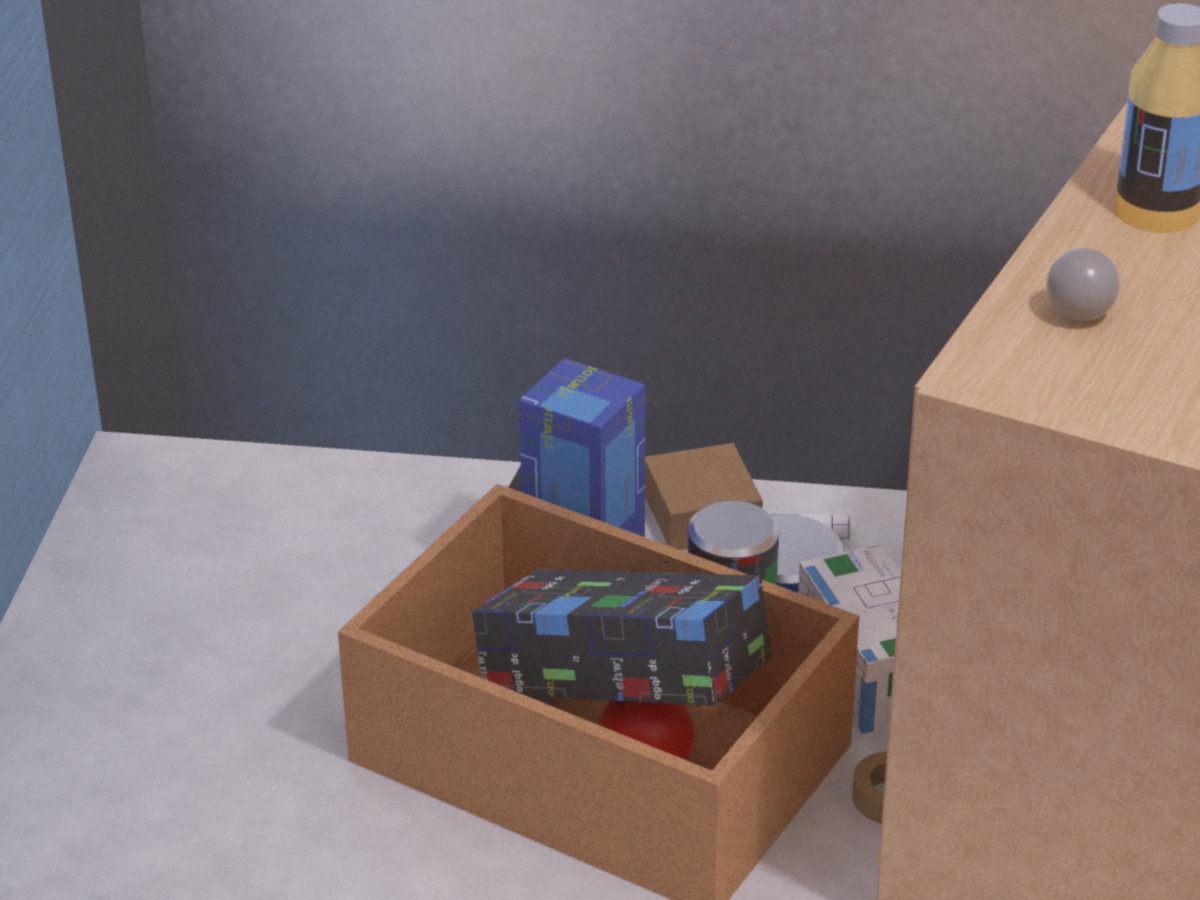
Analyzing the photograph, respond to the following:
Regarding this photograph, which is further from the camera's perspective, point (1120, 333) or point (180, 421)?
point (180, 421)

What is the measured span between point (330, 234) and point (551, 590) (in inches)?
27.40

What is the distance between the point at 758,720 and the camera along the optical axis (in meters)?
1.742

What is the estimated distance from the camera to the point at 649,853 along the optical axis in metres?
1.763

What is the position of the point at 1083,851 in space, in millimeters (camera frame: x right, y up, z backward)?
(298, -248, -1632)

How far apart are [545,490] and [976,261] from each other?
599 mm

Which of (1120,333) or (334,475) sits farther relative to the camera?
(334,475)

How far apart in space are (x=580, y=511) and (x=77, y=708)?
0.396m

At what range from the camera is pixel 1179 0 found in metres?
2.192

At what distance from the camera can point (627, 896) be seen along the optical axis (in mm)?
1779

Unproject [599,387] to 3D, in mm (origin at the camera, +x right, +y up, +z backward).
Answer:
(0, 45, -1920)

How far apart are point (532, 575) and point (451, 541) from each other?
6.5cm

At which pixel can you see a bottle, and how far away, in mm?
(1163, 129), 1605 mm

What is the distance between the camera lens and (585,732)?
5.691 feet

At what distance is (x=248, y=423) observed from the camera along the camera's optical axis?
8.459ft

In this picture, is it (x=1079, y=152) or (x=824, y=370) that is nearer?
(x=1079, y=152)

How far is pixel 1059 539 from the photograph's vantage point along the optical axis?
4.962ft

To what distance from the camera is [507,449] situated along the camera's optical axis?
2.554 metres
